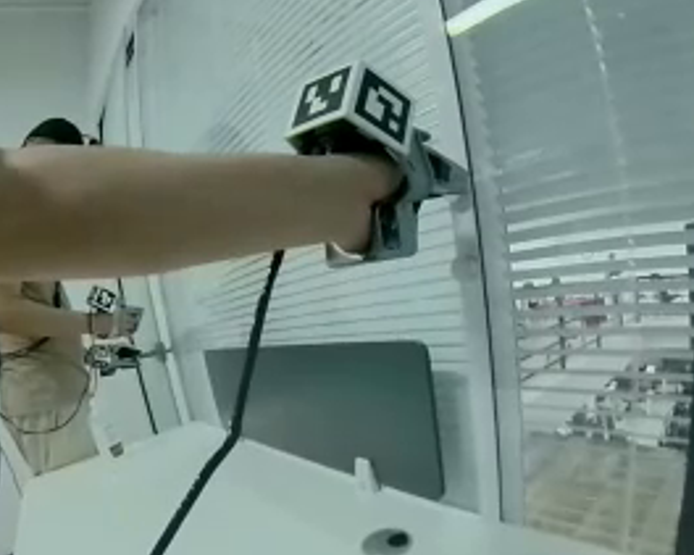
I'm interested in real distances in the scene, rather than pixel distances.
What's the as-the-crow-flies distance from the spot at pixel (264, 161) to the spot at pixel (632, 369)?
~37.8 cm
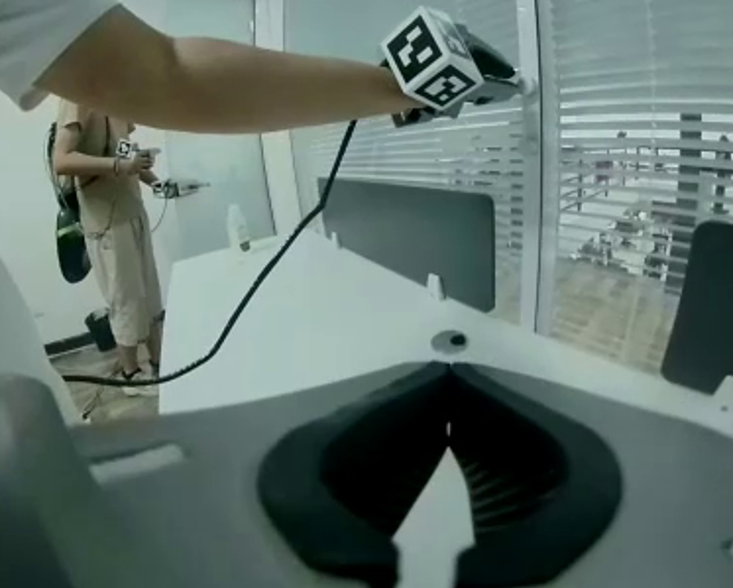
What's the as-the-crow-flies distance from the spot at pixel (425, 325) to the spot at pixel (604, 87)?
~51.1 cm
